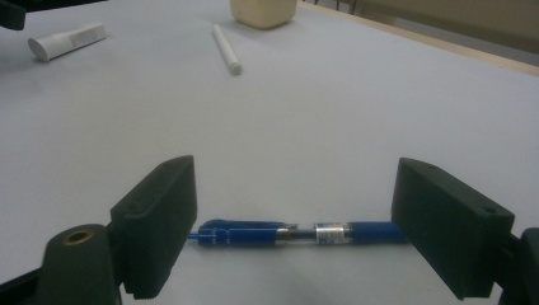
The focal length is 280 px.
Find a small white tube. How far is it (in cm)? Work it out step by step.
Pixel: (59, 43)
Endpoints: (33, 51), (105, 33)
Span in the image = √((105 - 33)² + (51 - 33)²) = 74 px
Real span ≈ 8.9 cm
Depth = focal length · real span / span in the image = 280 · 8.9 / 74 = 33.7 cm
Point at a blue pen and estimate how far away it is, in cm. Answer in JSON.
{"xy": [221, 231], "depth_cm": 15.4}
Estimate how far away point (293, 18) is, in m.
0.46
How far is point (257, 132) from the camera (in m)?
0.24
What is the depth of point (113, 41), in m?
0.38
